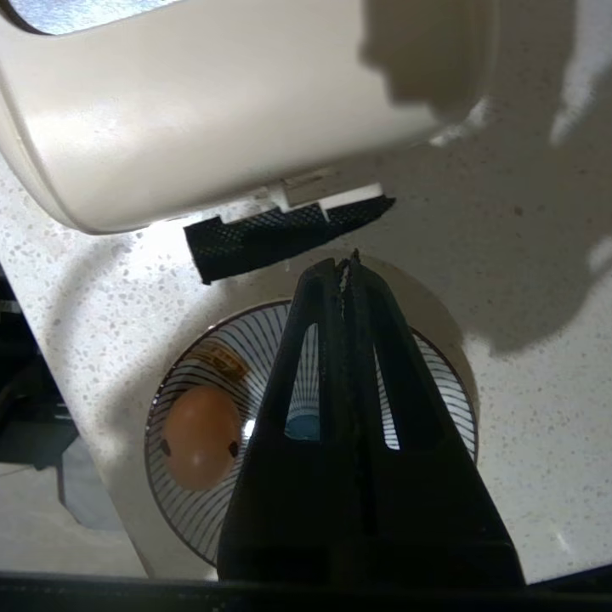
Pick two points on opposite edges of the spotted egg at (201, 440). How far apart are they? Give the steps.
Real span ≈ 5.5 cm
Opposite edges: (201, 385), (201, 490)
Span in pixels = 490 − 385 = 105 px
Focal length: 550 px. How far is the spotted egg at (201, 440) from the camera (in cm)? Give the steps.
Depth = focal length × real span ÷ span in pixels = 550 × 5.5 ÷ 105 = 28.8 cm
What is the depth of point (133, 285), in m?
0.30
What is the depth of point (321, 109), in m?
0.13
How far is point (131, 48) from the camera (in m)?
0.12
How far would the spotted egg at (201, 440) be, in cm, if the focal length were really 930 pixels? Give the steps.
Depth = focal length × real span ÷ span in pixels = 930 × 5.5 ÷ 105 = 48.7 cm
